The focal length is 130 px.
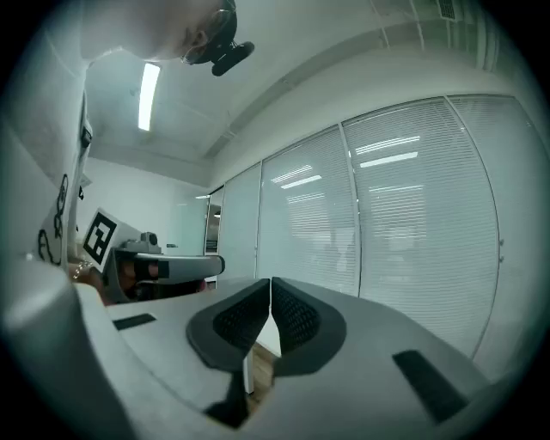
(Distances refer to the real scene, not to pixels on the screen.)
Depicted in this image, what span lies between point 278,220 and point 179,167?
10.123 ft

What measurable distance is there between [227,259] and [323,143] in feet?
6.79

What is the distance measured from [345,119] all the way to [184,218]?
136.02 inches

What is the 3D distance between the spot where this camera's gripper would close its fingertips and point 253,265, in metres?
1.54

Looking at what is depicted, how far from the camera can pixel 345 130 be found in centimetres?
97.9

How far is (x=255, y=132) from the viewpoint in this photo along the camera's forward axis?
198.8cm

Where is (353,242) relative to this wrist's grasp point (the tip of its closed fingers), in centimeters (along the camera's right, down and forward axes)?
(57.8, 13.0, 75.4)

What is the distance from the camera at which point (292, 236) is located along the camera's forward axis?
4.064 ft

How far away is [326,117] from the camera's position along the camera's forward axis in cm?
111.9

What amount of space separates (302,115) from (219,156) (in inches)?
95.23

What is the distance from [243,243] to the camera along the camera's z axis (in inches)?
68.23

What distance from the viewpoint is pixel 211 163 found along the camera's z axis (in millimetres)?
3253

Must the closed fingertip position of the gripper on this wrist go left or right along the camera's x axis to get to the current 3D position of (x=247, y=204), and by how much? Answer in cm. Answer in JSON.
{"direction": "left", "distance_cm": 38.6}

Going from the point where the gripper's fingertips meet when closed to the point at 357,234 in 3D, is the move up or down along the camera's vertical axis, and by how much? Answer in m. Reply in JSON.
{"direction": "down", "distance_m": 0.062}

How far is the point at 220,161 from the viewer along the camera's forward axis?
2852 mm

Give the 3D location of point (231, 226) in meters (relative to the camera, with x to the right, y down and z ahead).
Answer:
(-0.710, 0.138, 2.023)

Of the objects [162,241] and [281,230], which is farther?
[162,241]

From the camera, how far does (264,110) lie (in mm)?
1955

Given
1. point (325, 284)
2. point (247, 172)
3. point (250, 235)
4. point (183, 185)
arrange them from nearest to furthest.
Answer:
point (325, 284), point (250, 235), point (247, 172), point (183, 185)

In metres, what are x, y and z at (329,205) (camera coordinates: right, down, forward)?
(0.448, -0.101, 1.031)

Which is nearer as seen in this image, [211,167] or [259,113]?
[259,113]

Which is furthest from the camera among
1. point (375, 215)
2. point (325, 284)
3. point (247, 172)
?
point (247, 172)

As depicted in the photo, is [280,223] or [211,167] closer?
[280,223]

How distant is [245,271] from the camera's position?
1.62 m

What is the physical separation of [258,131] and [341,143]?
1507mm

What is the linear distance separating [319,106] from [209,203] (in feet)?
10.06

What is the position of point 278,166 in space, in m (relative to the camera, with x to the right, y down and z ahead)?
(0.028, -0.632, 1.525)
